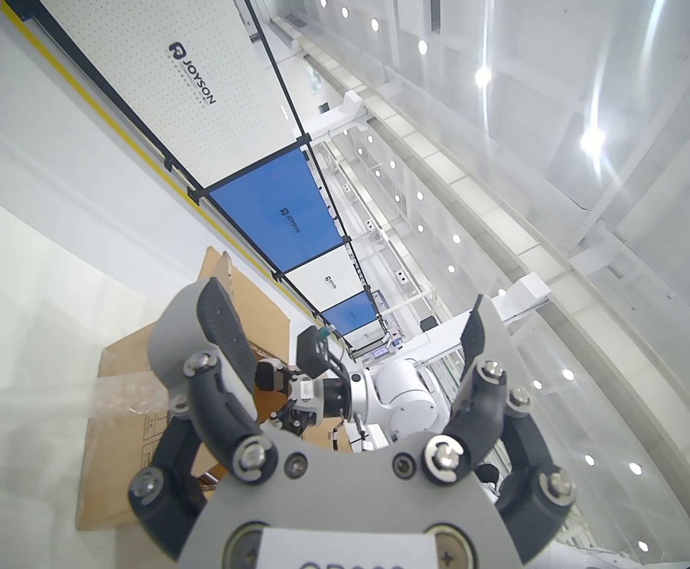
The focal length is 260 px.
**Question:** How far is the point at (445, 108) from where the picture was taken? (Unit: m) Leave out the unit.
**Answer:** 8.54

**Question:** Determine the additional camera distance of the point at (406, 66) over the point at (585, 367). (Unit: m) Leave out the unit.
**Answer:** 2.69

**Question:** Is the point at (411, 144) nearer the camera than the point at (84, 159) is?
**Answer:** Nope

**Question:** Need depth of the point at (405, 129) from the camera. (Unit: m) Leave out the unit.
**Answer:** 9.65

